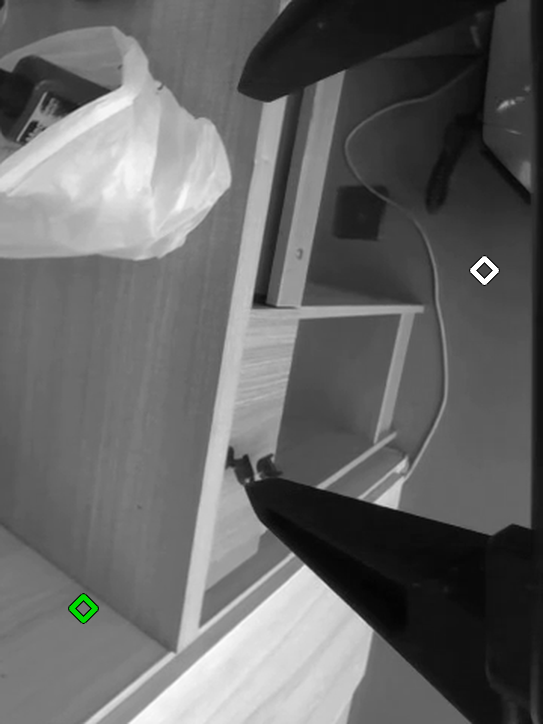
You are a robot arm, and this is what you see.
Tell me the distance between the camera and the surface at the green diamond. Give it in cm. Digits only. 50.1
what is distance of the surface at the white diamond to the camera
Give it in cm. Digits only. 94.7
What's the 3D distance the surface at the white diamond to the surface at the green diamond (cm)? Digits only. 86.2
